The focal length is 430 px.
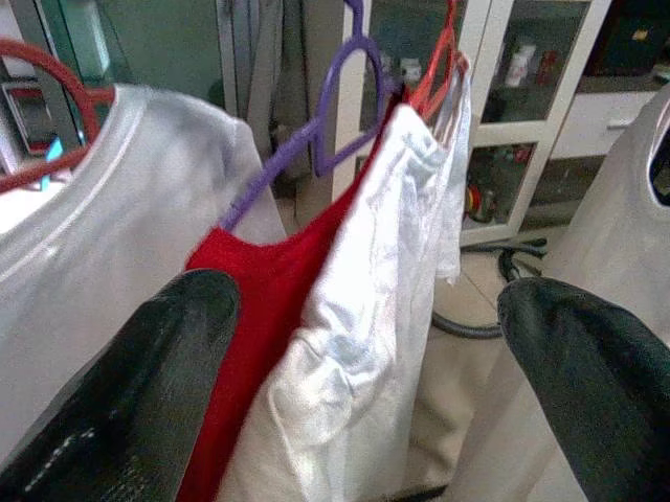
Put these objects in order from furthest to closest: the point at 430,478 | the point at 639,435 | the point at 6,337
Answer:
1. the point at 430,478
2. the point at 6,337
3. the point at 639,435

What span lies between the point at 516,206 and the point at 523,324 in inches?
55.36

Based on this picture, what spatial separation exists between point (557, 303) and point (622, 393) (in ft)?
0.071

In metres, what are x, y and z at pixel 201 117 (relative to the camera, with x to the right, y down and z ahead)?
(-0.090, -0.089, 0.280)

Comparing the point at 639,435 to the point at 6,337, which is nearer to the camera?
the point at 639,435

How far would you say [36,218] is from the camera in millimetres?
219

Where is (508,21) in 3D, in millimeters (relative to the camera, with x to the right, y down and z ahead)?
(418, -568, 1034)

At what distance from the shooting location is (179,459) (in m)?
0.072

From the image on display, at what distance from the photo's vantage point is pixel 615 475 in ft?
0.212

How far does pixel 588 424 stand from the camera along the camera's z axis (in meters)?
0.071

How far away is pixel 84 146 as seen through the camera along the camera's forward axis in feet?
0.776

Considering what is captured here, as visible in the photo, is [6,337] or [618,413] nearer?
[618,413]

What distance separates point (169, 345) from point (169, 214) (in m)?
0.234

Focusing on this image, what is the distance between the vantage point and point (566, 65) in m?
1.126

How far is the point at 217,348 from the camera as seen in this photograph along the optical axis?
89mm

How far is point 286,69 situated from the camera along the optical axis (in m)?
1.168
